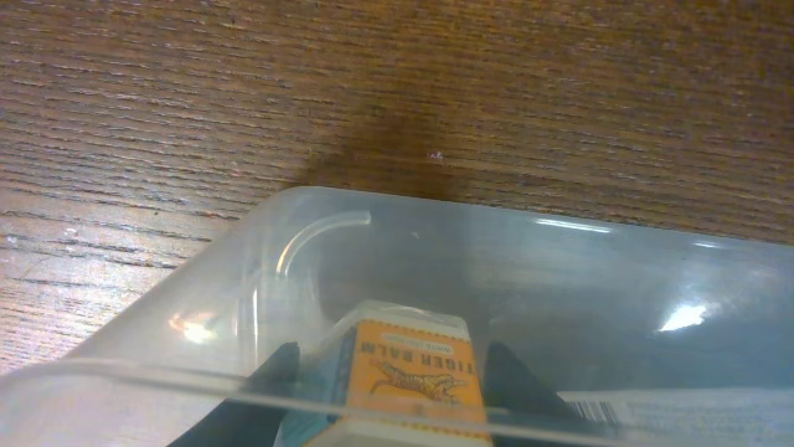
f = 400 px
[request] I need the approach-axis distance from the fingertips to the container at x=627, y=317.
[reply] 0.6 inches.
[request] Tell me which way, left or right, the TCP should go for the container at x=627, y=317.
(A) right (B) left
[reply] A
